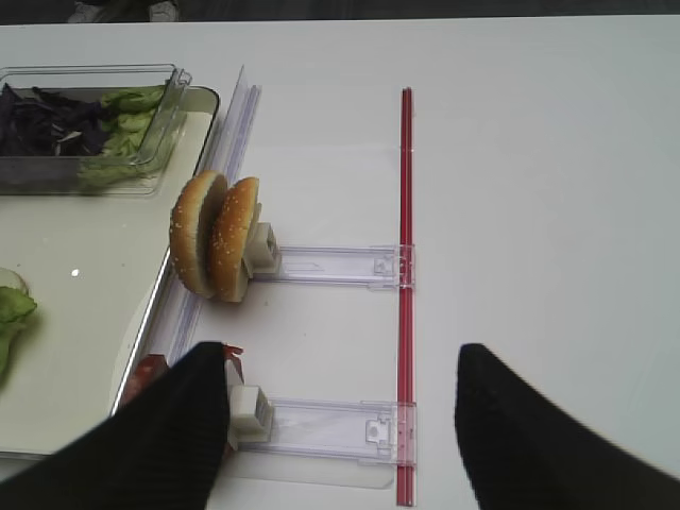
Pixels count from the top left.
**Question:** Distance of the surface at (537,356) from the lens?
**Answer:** 14.2 inches or so.

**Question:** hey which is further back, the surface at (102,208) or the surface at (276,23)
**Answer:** the surface at (276,23)

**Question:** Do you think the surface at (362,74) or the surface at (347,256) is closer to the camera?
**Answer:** The surface at (347,256) sits closer.

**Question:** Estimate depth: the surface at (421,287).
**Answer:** Looks like 15.8 inches.

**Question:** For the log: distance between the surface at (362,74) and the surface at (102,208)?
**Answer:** Around 11.9 inches.

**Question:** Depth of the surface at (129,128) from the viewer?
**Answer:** The depth is 19.7 inches.

